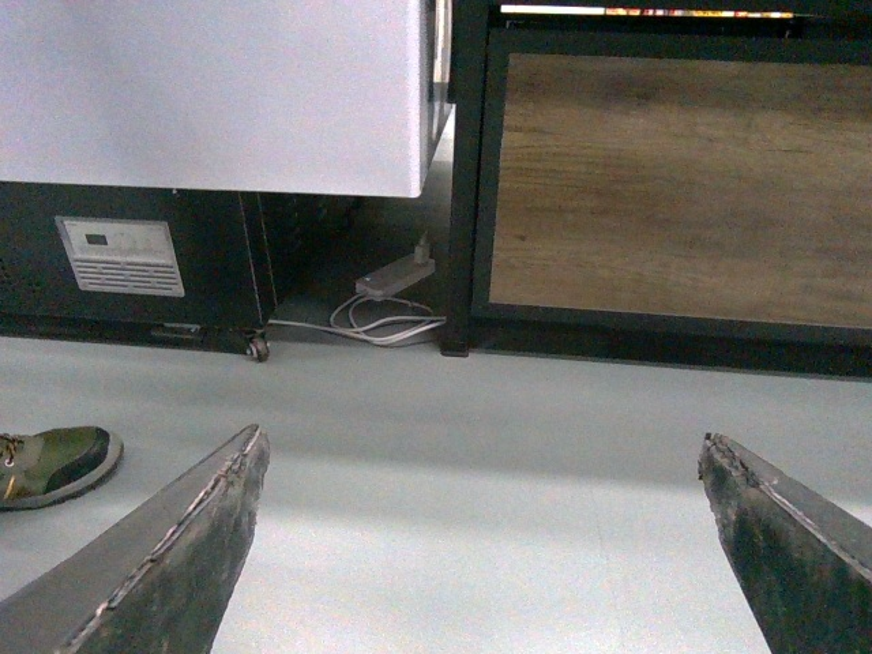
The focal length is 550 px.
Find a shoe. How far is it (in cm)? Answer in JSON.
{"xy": [55, 462], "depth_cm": 73.7}
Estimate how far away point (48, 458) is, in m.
0.737
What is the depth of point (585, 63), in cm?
74.6
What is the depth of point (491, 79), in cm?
75.6
